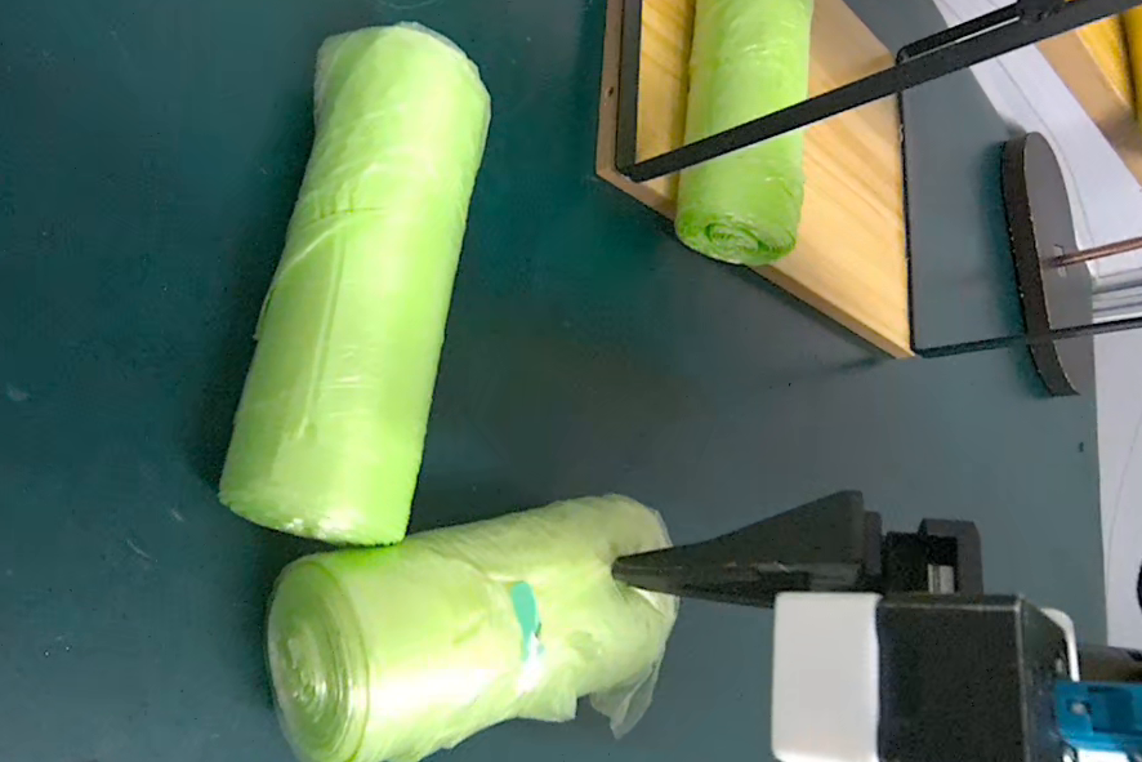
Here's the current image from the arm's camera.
Input: If you stood in front of the camera, facing it, which way, right or left, would you turn your head to look straight at the light green roll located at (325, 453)?
Output: Right.
Input: With the camera held level facing south, which way from centre lies the light green roll, west or east?
Output: East.
